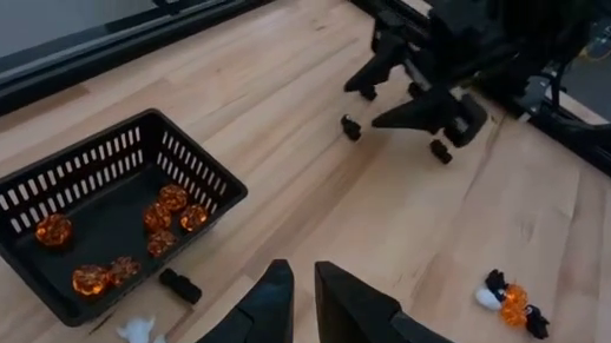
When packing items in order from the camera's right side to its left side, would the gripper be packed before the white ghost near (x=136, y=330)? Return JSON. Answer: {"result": "yes"}
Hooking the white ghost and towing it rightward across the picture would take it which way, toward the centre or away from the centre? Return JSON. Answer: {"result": "toward the centre"}
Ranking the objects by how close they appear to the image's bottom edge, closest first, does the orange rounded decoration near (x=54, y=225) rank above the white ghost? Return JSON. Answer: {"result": "no"}
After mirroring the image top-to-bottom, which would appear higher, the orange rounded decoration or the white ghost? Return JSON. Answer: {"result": "the white ghost"}
